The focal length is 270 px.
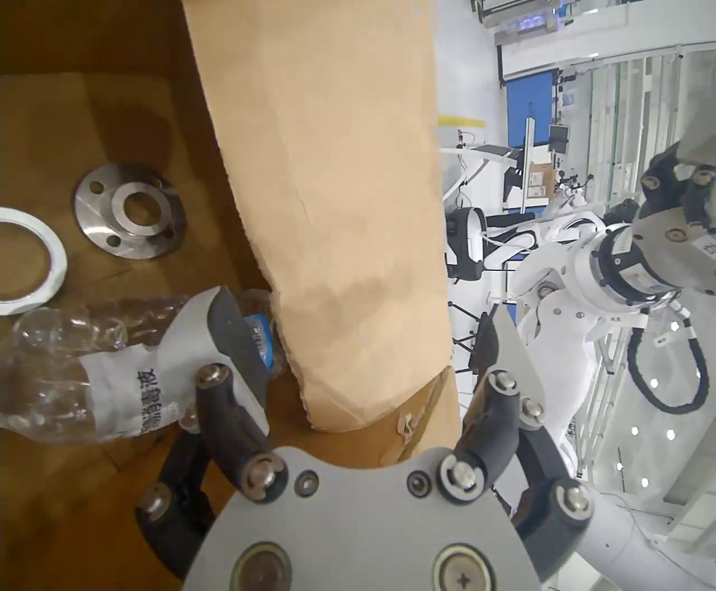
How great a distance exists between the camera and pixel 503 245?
2.464 m

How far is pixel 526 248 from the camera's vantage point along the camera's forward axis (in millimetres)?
2367

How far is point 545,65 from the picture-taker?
4.490 meters

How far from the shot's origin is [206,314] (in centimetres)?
8.7

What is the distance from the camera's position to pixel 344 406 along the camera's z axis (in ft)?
0.488

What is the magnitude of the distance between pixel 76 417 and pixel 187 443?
0.083 metres

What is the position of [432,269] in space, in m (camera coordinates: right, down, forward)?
(0.043, -0.017, 0.169)

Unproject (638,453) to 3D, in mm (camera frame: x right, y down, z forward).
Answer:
(5193, 3006, 4557)

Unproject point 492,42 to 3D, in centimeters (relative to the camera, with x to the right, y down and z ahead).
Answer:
(220.4, -440.3, 431.2)

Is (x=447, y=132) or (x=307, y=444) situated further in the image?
(x=447, y=132)

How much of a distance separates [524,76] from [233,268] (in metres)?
7.053

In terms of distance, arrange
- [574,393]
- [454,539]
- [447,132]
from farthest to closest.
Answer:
[447,132]
[574,393]
[454,539]

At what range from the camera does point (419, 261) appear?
0.524 ft

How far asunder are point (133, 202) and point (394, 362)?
0.613 feet

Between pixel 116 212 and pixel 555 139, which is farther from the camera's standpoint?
pixel 555 139

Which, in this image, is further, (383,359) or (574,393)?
(574,393)

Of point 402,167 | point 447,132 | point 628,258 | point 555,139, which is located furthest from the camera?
point 555,139

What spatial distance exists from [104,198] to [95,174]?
0.044ft

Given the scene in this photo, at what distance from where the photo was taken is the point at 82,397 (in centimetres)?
11.1

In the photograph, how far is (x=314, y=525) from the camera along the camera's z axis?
54 mm

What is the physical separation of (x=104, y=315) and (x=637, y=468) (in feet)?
25.248

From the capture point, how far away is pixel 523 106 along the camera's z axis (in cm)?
507.5

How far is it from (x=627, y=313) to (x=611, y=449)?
7.231 metres
